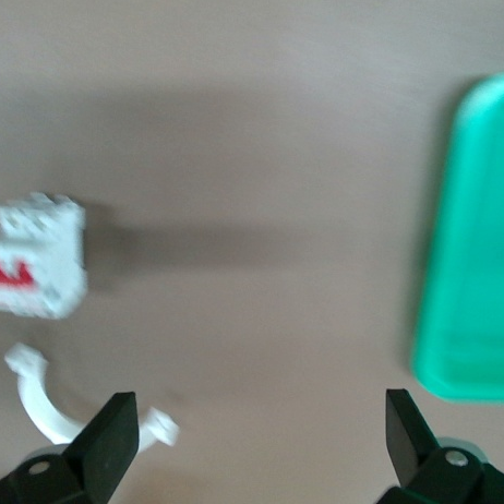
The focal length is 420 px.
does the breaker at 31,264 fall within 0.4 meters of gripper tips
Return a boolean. True
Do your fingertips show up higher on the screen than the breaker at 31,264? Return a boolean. False
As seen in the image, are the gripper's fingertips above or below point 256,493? Above
